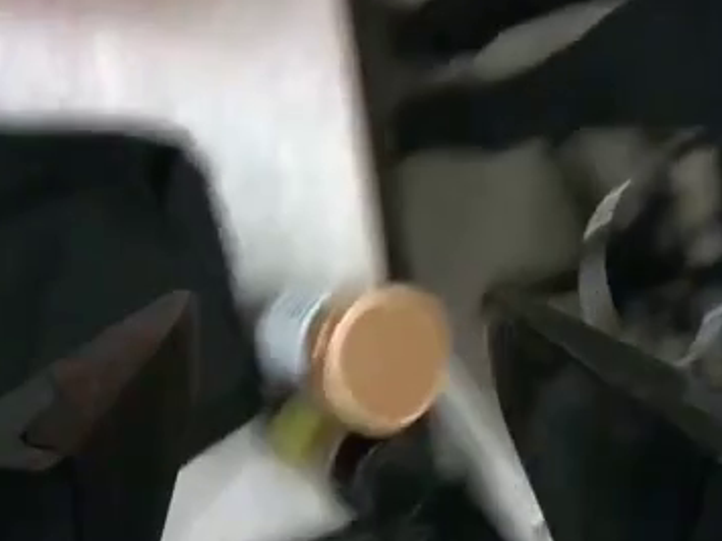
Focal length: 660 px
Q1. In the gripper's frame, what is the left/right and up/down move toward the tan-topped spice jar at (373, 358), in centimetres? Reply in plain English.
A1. Aligning the claw with the tan-topped spice jar at (373, 358) in the tool frame takes 2.4 cm to the right and 10.0 cm down.

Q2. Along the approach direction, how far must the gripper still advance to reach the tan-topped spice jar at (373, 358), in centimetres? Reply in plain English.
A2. The forward offset of the tan-topped spice jar at (373, 358) from the gripper's fingertips along the approach axis is 14.6 cm.

